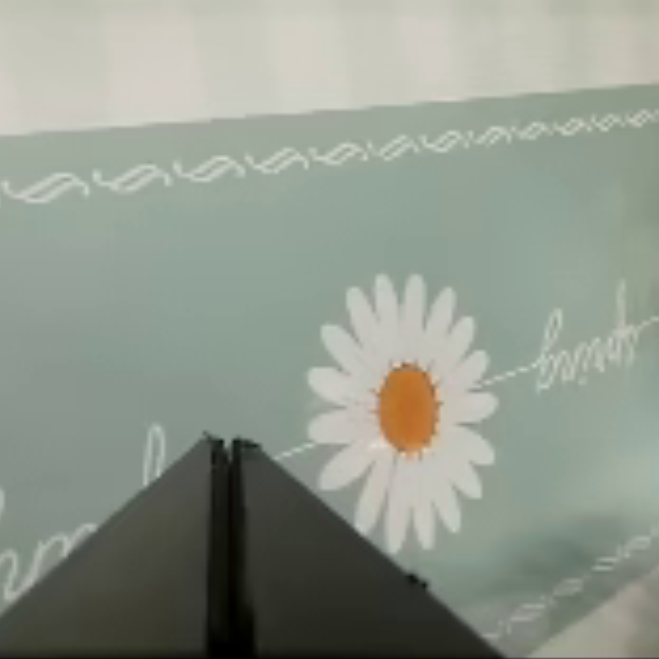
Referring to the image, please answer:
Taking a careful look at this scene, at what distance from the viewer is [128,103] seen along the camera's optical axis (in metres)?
0.356

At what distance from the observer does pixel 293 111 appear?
0.409 meters

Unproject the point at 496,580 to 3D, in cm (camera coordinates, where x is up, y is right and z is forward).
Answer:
(-11.5, 7.6, 47.3)

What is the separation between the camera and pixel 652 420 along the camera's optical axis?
57.0cm

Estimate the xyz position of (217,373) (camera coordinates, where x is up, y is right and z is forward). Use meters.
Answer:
(-0.016, -0.041, 0.375)

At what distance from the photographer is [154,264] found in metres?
0.360

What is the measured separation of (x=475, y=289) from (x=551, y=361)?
64 mm

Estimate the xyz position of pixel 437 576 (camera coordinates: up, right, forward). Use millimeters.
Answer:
(-107, 46, 447)

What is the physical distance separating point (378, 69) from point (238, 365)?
0.495 feet

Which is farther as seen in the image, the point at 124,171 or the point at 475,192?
the point at 475,192

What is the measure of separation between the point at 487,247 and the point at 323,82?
120 millimetres

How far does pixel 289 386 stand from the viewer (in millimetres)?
398

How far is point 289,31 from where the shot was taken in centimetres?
40.9

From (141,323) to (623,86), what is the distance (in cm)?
34.1

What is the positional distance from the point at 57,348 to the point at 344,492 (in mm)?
140

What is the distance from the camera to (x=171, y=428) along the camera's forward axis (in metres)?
0.360

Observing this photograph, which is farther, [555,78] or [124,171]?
[555,78]

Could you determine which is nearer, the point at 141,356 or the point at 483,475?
the point at 141,356

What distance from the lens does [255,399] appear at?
1.268ft

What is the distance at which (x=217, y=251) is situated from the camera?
1.244 ft

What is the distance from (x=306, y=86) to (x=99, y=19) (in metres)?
0.097
